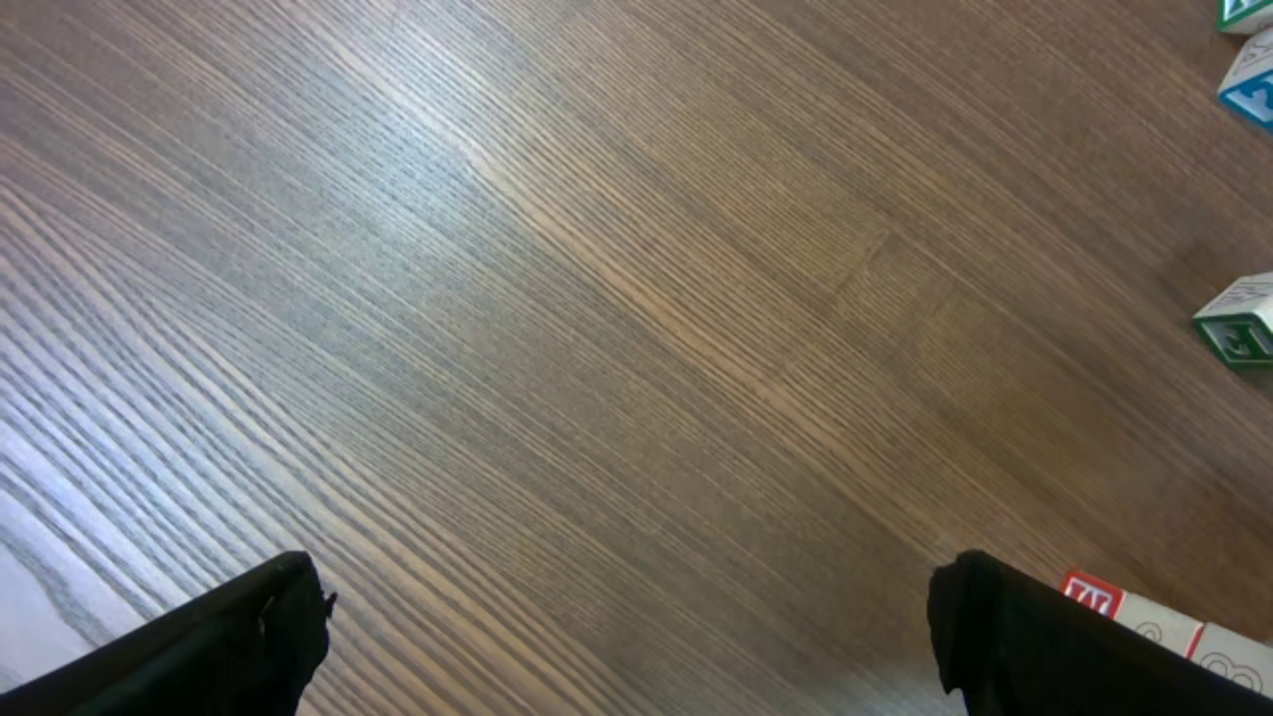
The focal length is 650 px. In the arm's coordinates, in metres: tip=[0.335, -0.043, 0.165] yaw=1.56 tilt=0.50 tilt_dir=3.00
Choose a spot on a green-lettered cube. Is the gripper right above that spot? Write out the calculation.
Green-lettered cube: at (1236, 319)
Going straight down, the gripper lands at: (607, 455)
Error right in the image ≈ 0.265 m
Error up in the image ≈ 0.060 m
Image right, in the arm's axes = (cos(yaw), sin(yaw)) = (cos(1.56), sin(1.56)) = (0.011, 1.000)
Image up, in the arm's axes = (-sin(yaw), cos(yaw)) = (-1.000, 0.011)
Move = error right * image right + error up * image up = 0.265 * (0.011, 1.000) + 0.060 * (-1.000, 0.011) = (-0.057, 0.266) m
Target = tip + move = (0.335, -0.043) + (-0.057, 0.266) = (0.278, 0.223) m
Distance to move = sqrt((-0.057)^2 + 0.266^2) = 0.272 m
Lined up (within 0.02 m)? 0.272 >= 0.02, so no
